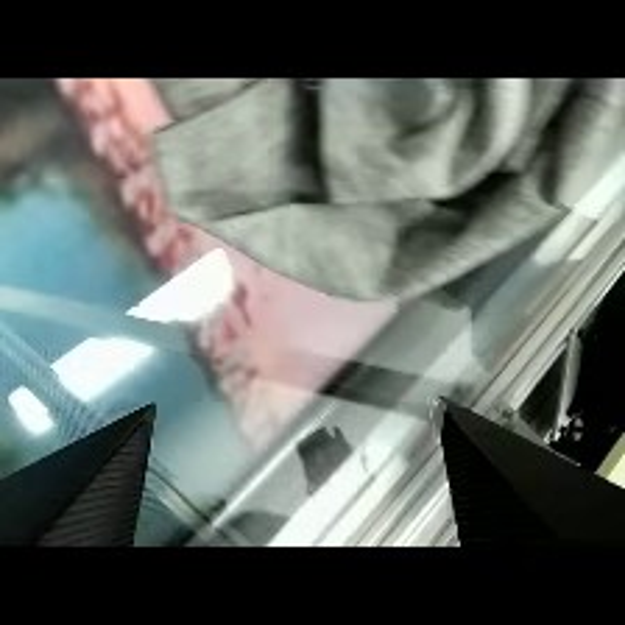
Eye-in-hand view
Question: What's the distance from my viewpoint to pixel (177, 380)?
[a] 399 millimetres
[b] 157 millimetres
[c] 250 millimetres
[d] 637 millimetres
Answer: c

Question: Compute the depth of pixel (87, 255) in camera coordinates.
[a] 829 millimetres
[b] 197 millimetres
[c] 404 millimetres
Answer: b

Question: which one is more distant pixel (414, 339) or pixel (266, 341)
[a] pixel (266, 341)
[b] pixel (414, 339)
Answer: b

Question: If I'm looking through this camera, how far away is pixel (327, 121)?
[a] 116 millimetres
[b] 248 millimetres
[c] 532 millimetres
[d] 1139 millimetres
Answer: b

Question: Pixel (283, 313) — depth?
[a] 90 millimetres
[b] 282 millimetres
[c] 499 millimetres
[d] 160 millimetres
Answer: b

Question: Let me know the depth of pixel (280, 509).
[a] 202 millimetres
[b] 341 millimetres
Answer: b

